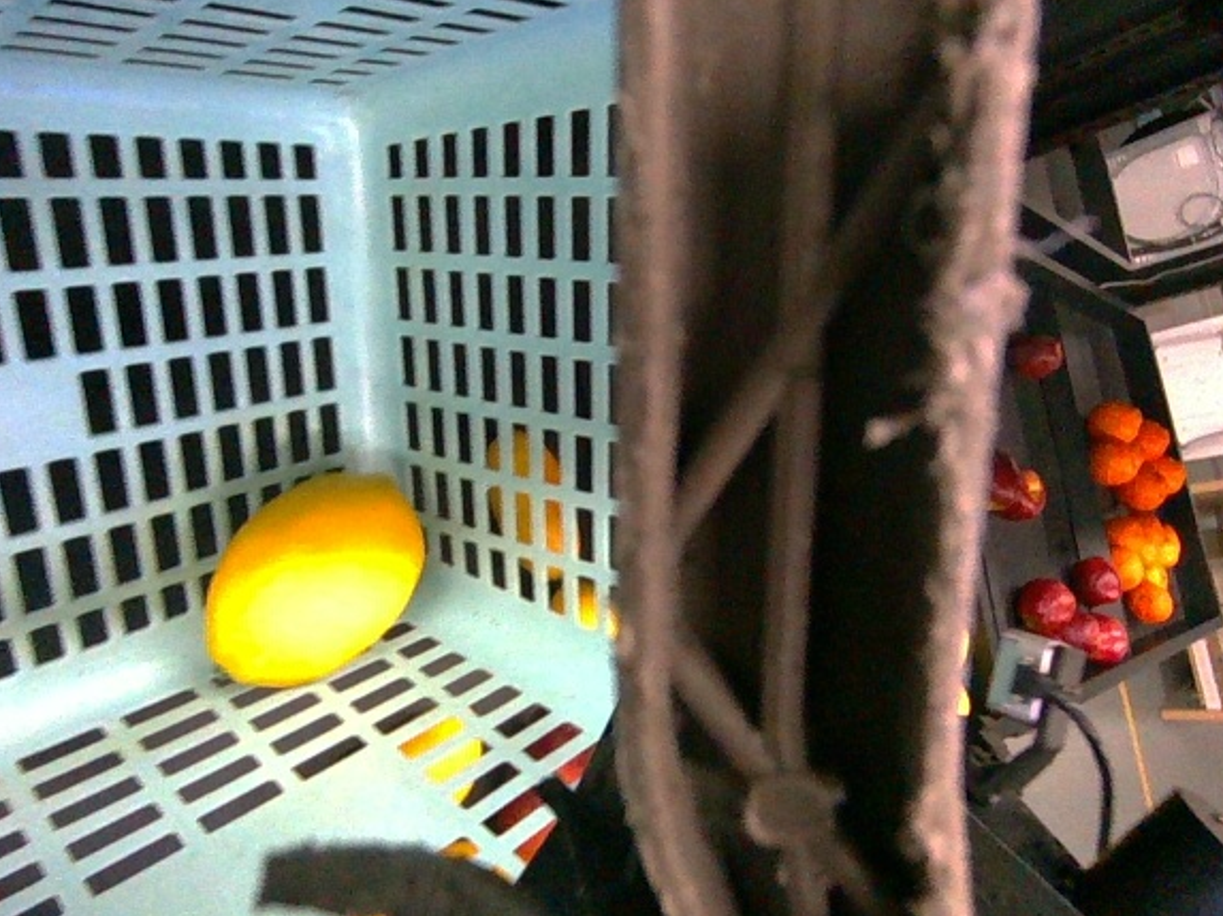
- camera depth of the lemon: 29.0 cm
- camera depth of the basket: 26.8 cm
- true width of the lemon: 8.5 cm
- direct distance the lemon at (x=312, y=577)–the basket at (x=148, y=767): 7.5 cm
